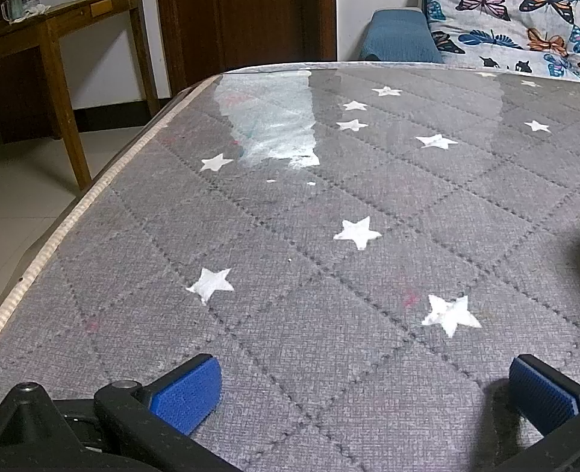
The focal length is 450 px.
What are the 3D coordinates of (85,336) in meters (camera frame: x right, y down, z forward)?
(-0.093, 0.043, 0.182)

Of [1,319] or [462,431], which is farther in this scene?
[1,319]

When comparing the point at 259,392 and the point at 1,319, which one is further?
the point at 1,319

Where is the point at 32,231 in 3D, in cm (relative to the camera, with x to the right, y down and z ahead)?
(-103.7, -2.5, 157.3)

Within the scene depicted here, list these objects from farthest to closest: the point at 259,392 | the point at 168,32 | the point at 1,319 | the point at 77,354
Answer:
1. the point at 168,32
2. the point at 1,319
3. the point at 77,354
4. the point at 259,392

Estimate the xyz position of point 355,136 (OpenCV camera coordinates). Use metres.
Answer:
(0.046, -0.072, 0.315)

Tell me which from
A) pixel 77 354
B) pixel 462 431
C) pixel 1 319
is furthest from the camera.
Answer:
pixel 1 319

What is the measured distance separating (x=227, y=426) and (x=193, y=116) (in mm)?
310

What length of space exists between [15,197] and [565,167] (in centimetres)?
217.6

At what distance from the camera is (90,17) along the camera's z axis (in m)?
1.505

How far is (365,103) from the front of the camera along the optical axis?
372 mm

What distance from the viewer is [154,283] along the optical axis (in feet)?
0.674

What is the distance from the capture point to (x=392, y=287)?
0.186 meters

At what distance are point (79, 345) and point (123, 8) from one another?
6.732ft

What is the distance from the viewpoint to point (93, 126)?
235.1 centimetres

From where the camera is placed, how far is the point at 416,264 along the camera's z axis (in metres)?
0.196

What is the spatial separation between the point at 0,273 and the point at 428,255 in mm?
1646

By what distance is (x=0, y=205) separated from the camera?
5.907 ft

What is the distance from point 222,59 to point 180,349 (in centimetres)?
234.6

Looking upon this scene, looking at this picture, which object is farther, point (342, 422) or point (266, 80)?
point (266, 80)

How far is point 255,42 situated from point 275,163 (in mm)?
2126

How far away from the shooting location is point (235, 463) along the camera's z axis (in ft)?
0.422

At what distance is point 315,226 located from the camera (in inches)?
8.99
